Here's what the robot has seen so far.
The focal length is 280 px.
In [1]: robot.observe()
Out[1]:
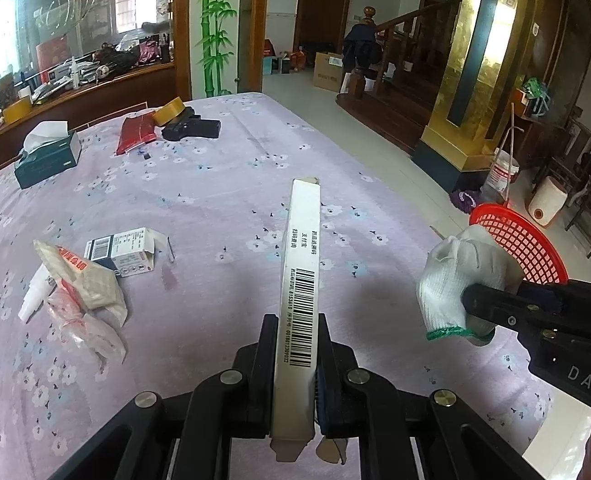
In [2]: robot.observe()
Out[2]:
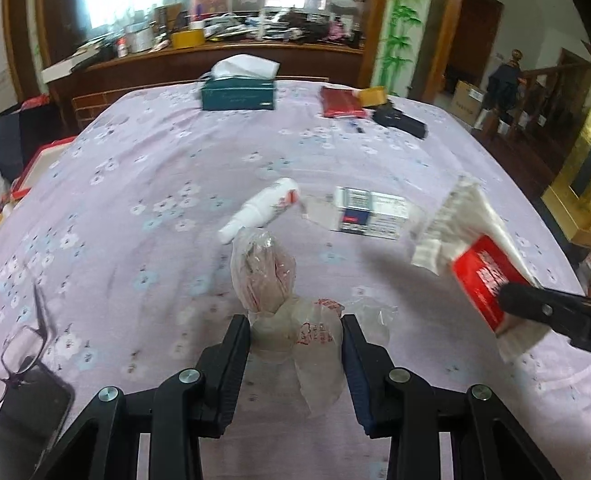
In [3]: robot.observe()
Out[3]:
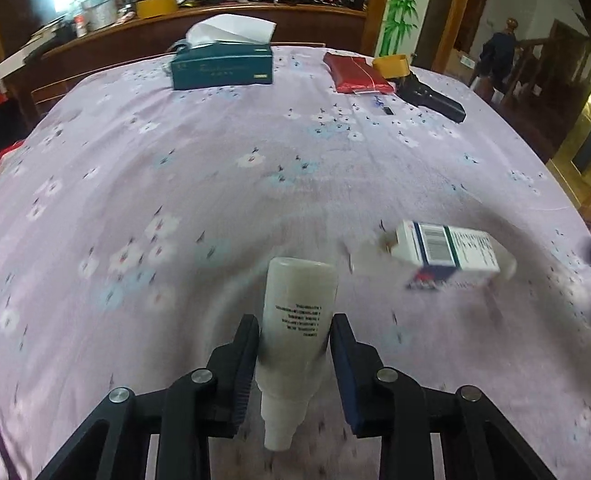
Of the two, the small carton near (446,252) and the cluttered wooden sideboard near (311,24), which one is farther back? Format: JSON {"answer": "cluttered wooden sideboard"}
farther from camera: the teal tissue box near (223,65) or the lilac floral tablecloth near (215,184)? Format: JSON {"answer": "teal tissue box"}
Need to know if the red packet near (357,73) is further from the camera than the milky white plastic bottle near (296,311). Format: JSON {"answer": true}
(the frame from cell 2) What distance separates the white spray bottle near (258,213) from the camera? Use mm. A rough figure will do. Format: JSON {"answer_mm": 272}
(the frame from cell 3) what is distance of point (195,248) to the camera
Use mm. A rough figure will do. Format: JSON {"answer_mm": 190}
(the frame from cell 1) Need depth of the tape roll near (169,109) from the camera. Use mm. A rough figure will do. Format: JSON {"answer_mm": 501}
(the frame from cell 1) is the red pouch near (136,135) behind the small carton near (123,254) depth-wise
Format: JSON {"answer": true}
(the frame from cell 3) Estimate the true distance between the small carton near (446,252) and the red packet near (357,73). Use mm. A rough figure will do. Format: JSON {"answer_mm": 345}
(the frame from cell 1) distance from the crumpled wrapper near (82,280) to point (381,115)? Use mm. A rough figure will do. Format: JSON {"answer_mm": 2844}
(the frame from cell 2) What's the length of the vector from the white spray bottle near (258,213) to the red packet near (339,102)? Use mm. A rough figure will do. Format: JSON {"answer_mm": 381}
